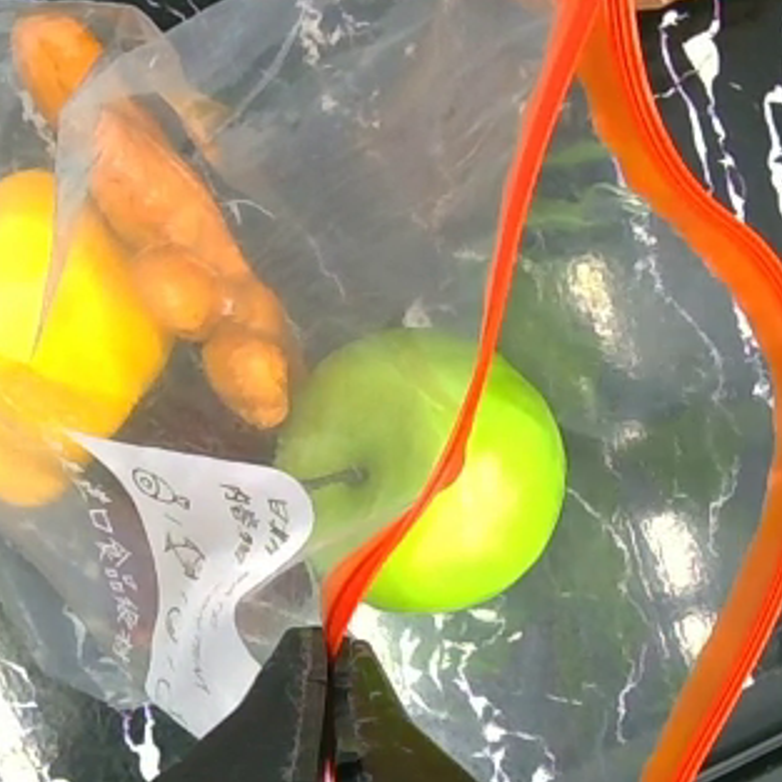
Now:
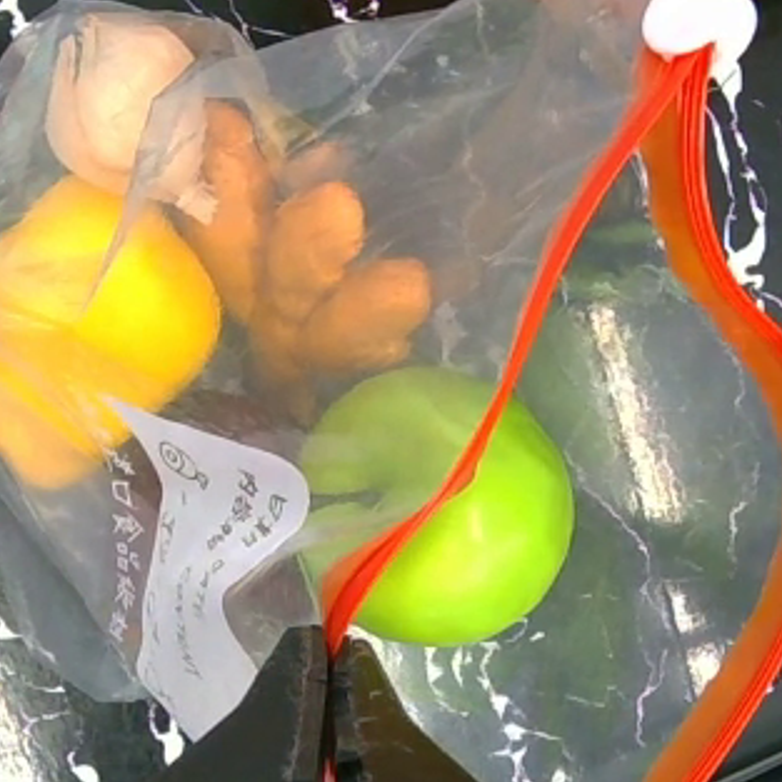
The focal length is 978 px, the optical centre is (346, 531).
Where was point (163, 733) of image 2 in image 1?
[138, 744]
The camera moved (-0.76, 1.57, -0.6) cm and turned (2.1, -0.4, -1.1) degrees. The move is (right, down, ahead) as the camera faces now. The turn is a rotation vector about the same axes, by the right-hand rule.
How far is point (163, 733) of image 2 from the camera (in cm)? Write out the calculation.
Same point in image 1: (138, 744)
Lens distortion: small
With the camera's turn undone = (138, 744) rotated by (-2.1, 0.4, 1.1) degrees = (139, 778)
Parallax in y = 778 − 733 = 45 px
Pixels from centre = 778 − 531 = 247 px
Depth = (focal length × move down − pixels from centre × move ahead) ÷ parallax = (978 × 1.57 − 247 × (-0.6)) ÷ 45 = (1535.46 − (-148.2)) ÷ 45 = 1683.66 ÷ 45 = 37.4 cm
